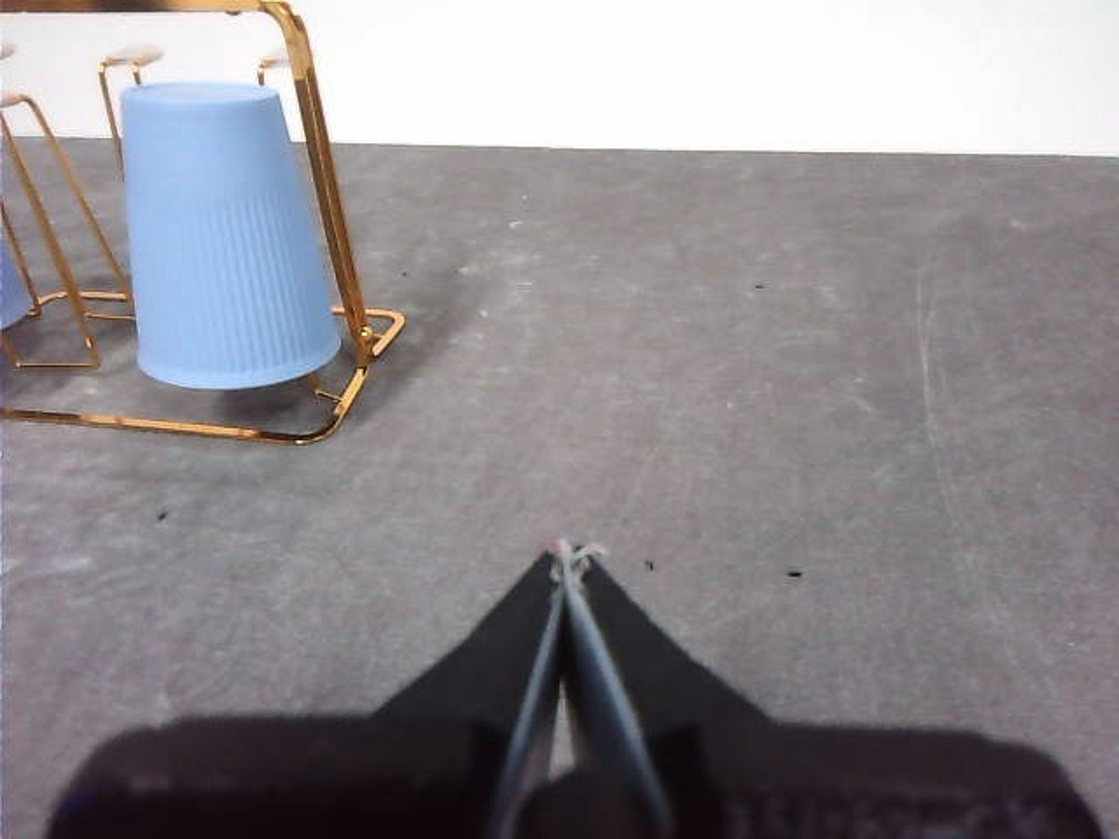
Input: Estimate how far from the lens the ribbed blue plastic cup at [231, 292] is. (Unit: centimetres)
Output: Roughly 30.5cm.
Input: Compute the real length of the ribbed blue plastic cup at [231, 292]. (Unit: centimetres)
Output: About 11.5cm.
